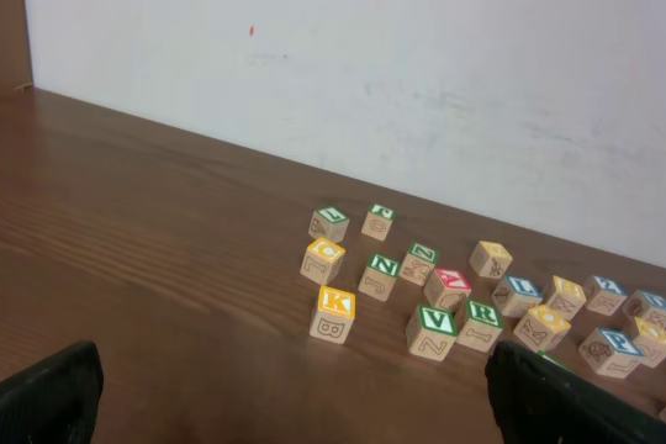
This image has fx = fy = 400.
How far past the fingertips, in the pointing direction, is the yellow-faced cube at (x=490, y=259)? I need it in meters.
About 0.313 m.
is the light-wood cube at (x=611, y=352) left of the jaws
no
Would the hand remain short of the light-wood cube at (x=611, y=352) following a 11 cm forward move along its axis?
yes
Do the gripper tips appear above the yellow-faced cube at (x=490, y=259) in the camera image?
No.
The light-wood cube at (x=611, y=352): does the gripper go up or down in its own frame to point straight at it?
You'd move down.
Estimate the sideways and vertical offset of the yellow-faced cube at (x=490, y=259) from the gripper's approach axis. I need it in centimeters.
Move 22.3 cm right and 16.1 cm down.
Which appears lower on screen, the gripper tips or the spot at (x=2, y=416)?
The spot at (x=2, y=416) is lower in the photo.
